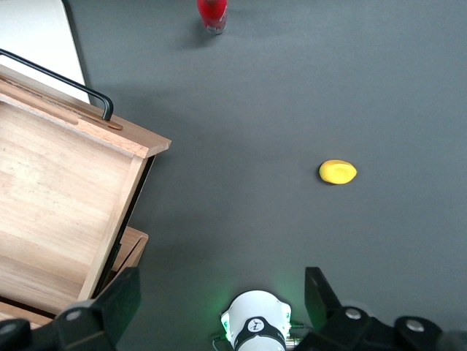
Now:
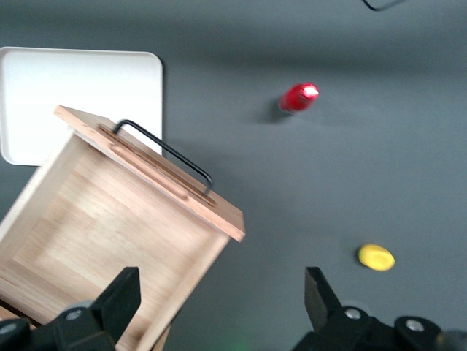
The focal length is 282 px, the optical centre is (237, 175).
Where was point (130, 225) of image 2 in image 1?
[50, 173]
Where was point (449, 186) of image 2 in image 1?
[403, 82]
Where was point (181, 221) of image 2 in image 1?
[102, 159]
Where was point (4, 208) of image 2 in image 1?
out of view
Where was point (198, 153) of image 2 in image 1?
[129, 95]
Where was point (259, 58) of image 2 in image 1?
out of view
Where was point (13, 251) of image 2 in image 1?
out of view
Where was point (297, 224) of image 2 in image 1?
[250, 153]
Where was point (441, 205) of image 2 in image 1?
[398, 105]
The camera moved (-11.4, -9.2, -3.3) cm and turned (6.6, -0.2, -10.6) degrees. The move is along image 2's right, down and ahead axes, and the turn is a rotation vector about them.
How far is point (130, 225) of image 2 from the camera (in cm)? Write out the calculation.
Same point in image 1: (50, 173)
Lens distortion: small
Without the rotation = (50, 173) rotated by (-6.6, 0.2, 10.6) degrees = (52, 171)
Parallax in x = 52 − 130 = -78 px
Pixels from centre = 52 − 237 = -185 px
Depth = (focal length × move right − pixels from centre × move ahead) / parallax = (282 × (-11.4) − (-185) × (-3.3)) / (-78) = (-3214.8 − 610.5) / (-78) = -3825.3 / (-78) = 49.0 cm
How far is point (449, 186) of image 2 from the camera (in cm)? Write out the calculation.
Same point in image 1: (403, 82)
Lens distortion: small
Without the rotation = (403, 82) rotated by (-6.6, 0.2, 10.6) degrees = (411, 148)
Parallax in x = 411 − 449 = -38 px
Pixels from centre = 411 − 237 = 174 px
Depth = (focal length × move right − pixels from centre × move ahead) / parallax = (282 × (-11.4) − 174 × (-3.3)) / (-38) = (-3214.8 − (-574.2)) / (-38) = -2640.6 / (-38) = 69.5 cm
